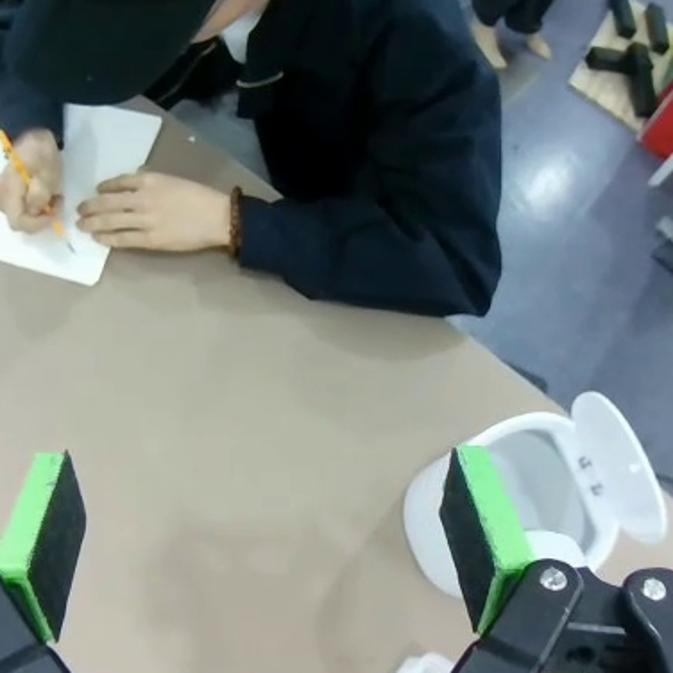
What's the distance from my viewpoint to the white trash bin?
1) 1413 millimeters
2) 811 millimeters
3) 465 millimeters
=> 3) 465 millimeters
